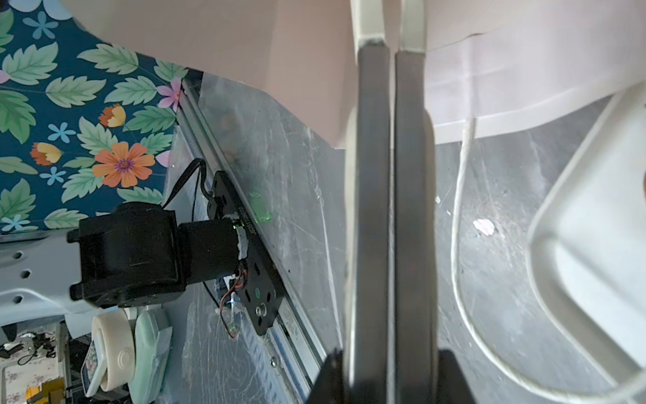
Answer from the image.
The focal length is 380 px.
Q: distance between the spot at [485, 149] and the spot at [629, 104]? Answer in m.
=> 0.076 m
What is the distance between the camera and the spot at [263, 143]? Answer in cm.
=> 43.7 cm
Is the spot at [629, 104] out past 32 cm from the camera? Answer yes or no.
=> no
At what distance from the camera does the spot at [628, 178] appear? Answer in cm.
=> 14.2 cm
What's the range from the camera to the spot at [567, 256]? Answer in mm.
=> 168 mm
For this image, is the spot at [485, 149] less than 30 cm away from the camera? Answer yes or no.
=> yes
